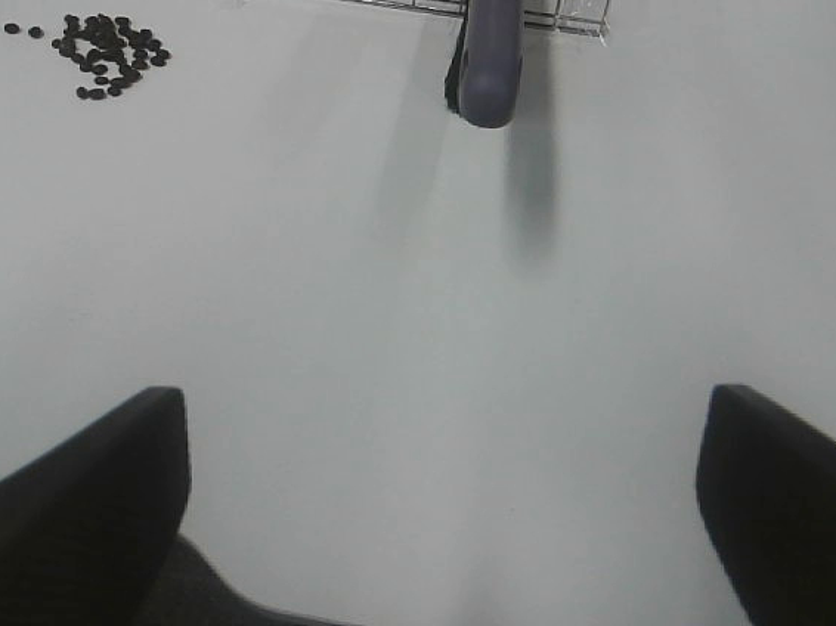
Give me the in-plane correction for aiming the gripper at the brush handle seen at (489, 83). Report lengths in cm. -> 2.4 cm right, 2.3 cm up
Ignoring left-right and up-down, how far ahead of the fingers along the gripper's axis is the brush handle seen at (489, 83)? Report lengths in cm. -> roughly 22.7 cm
